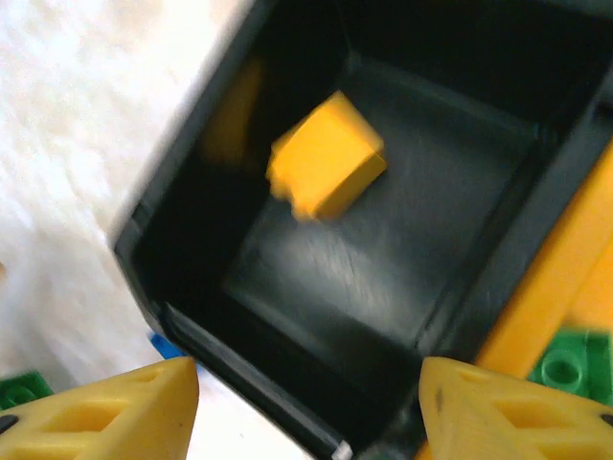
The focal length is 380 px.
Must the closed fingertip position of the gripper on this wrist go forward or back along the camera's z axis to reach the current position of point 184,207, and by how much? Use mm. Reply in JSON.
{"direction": "forward", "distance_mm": 52}

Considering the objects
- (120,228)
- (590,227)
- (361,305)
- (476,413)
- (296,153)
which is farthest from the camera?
(361,305)

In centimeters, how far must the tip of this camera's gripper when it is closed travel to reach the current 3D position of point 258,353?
7.6

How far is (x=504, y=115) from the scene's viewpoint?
0.17 metres

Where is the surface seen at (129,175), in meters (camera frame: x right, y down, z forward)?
(-0.110, -0.036, 0.233)

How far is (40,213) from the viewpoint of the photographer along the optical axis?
0.25 metres

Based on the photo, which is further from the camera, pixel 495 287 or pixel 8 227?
pixel 8 227

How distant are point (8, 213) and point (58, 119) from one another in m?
0.07

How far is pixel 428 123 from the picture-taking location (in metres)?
0.18

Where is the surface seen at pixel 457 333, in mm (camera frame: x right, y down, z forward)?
(40, 26, 99)

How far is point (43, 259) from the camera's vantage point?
0.803 feet

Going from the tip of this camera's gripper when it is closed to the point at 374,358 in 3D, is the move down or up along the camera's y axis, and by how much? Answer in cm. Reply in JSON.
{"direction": "down", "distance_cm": 2.4}

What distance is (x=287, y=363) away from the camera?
169 mm

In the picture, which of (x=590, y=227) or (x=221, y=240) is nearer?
(x=590, y=227)

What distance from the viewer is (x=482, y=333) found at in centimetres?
9.6

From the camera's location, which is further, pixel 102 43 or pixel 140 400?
pixel 102 43

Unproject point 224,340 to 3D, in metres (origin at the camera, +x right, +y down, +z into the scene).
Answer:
(-0.034, 0.045, 0.157)

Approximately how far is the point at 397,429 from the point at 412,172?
119 millimetres

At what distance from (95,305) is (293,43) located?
0.19 metres

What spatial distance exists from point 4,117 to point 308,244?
25.1cm

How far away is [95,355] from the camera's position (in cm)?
22.4

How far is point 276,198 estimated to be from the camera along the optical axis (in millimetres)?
200

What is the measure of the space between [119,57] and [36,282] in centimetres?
15.7

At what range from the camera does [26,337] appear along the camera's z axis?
0.789 feet

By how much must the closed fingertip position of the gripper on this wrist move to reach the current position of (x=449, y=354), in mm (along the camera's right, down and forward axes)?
(37, -4, 5)

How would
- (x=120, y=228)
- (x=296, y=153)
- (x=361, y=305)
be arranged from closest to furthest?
(x=120, y=228) → (x=296, y=153) → (x=361, y=305)

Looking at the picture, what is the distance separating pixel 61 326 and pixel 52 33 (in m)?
0.21
